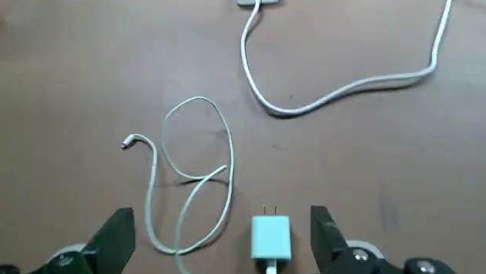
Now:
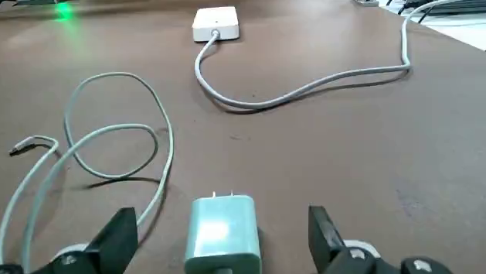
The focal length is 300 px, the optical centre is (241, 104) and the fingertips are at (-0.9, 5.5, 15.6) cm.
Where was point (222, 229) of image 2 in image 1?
[270, 240]
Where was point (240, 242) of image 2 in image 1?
[280, 249]
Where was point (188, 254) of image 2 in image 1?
[252, 254]
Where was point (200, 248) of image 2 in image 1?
[258, 252]
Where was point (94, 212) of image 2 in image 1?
[191, 206]
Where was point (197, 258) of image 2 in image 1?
[257, 257]
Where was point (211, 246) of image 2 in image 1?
[264, 251]
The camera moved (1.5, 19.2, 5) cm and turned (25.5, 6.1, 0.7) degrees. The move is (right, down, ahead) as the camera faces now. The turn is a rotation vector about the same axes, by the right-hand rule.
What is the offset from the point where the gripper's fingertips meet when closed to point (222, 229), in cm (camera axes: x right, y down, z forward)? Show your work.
In image 1: (270, 240)
Lens distortion: small
With the camera's turn undone = (270, 240) rotated by (-25.5, -6.1, -0.7) degrees = (246, 458)
Disparity in y = 458 - 229 = 229 px
Pixels from centre = 458 - 104 = 354 px
Depth = (focal length · move down - pixels from centre · move ahead) / disparity = (300 · 19.2 - 354 · 5) / 229 = (5760 - 1770) / 229 = 3990 / 229 = 17.4 cm
Right of the camera = (x - centre x) · depth / focal length = (222 - 241) · 17.4 / 300 = -1.1 cm
Down from the camera = (y - centre y) · depth / focal length = (229 - 104) · 17.4 / 300 = 7.2 cm
From the fingertips = (right, down, depth) - fingertips = (-1.1, 7.2, 17.4) - (-0.9, 5.5, 15.6) = (-0.2, 1.7, 1.8) cm
Between the fingers? no
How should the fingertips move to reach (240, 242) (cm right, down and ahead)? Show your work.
In image 1: (280, 249)
Lens distortion: small
With the camera's turn undone = (280, 249) rotated by (-25.5, -6.1, -0.7) degrees = (261, 474)
Disparity in y = 474 - 242 = 232 px
Pixels from centre = 474 - 104 = 370 px
Depth = (focal length · move down - pixels from centre · move ahead) / disparity = (300 · 19.2 - 370 · 5) / 232 = (5760 - 1850) / 232 = 3910 / 232 = 16.9 cm
Right of the camera = (x - centre x) · depth / focal length = (240 - 241) · 16.9 / 300 = -0.1 cm
Down from the camera = (y - centre y) · depth / focal length = (242 - 104) · 16.9 / 300 = 7.8 cm
From the fingertips = (right, down, depth) - fingertips = (-0.1, 7.8, 16.9) - (-0.9, 5.5, 15.6) = (0.8, 2.3, 1.3) cm
Between the fingers? no
